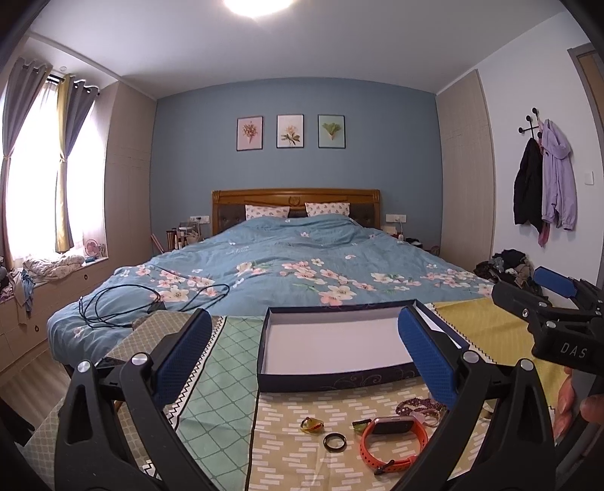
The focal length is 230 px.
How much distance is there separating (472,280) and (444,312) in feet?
1.952

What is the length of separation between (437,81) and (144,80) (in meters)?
3.332

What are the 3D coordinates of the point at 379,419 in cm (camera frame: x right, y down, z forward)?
(7.2, 16.9, 16.7)

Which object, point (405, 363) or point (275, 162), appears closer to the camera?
point (405, 363)

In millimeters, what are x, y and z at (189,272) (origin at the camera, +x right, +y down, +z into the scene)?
(-552, 139, 1014)

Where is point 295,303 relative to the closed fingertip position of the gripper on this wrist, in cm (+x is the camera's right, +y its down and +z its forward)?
(-2.5, 12.9, 49.2)

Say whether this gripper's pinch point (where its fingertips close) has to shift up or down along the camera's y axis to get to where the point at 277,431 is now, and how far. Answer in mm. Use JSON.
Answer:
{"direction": "down", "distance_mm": 156}

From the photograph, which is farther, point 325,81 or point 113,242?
point 325,81

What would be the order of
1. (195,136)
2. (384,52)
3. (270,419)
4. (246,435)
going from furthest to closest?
(195,136) > (384,52) > (270,419) > (246,435)

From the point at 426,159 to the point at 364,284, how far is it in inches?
89.40

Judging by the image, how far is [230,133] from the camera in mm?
2321

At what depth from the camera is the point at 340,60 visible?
181.5cm

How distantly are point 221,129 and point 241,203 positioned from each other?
3.081 feet

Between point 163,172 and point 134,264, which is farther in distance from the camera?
point 163,172

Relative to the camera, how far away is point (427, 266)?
1.083 metres

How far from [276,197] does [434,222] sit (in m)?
1.873

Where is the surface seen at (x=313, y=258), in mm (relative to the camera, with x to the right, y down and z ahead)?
(41, 69, 1102)

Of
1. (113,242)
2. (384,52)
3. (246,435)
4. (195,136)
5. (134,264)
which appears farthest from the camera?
(195,136)

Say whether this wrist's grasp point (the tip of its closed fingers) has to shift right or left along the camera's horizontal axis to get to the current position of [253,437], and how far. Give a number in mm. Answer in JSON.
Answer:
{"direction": "left", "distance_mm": 49}

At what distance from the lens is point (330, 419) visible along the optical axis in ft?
0.642

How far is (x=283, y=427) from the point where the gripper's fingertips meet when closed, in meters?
0.165

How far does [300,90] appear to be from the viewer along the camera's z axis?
2.243m

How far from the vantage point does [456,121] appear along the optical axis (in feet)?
6.240

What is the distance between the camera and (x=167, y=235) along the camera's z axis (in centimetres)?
221.5

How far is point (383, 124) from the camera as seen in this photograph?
2.303m

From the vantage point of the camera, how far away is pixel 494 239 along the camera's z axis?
1.567 m

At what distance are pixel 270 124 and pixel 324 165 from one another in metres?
0.758
